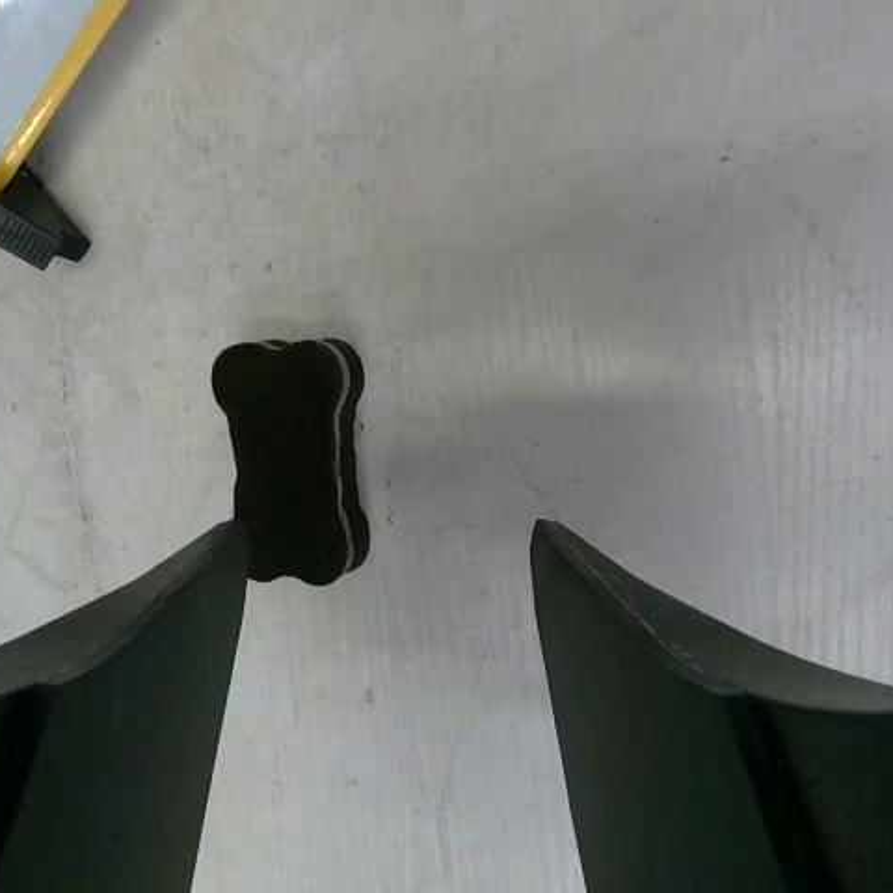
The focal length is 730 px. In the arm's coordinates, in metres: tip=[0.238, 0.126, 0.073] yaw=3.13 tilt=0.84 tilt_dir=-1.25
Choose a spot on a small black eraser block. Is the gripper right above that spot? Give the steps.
Small black eraser block: at (285, 395)
Going straight down, the gripper lands at: (465, 494)
Offset right in the image: about -0.047 m
Offset up in the image: about 0.029 m
Image right, in the arm's axes = (cos(yaw), sin(yaw)) = (cos(3.13), sin(3.13)) = (-1.000, 0.012)
Image up, in the arm's axes = (-sin(yaw), cos(yaw)) = (-0.012, -1.000)
Move = offset right * image right + offset up * image up = -0.047 * (-1.000, 0.012) + 0.029 * (-0.012, -1.000) = (0.047, -0.030) m
New position = tip + move = (0.238, 0.126) + (0.047, -0.030) = (0.285, 0.096) m
Distance to move = sqrt(0.047^2 + (-0.030)^2) = 0.056 m
Lined up (within 0.02 m)? 0.056 >= 0.02, so no
